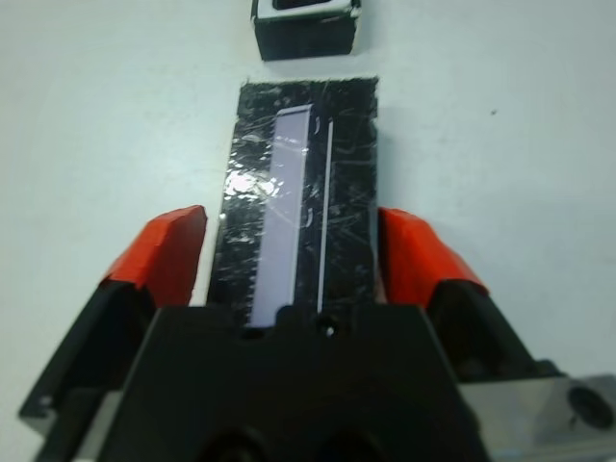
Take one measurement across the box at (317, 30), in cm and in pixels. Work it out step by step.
Actual size ≈ 4.7 cm
Edge pixels: (255, 30), (356, 30)
Apparent size = 356 - 255 = 101 px
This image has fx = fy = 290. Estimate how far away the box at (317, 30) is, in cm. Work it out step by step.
Distance = focal length · actual size / apparent size = 290 · 4.7 / 101 = 13.5 cm
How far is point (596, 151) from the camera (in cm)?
11.7
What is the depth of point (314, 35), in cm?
13.7
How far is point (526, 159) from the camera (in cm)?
12.1
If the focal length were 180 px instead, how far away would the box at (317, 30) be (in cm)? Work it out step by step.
Distance = focal length · actual size / apparent size = 180 · 4.7 / 101 = 8.4 cm
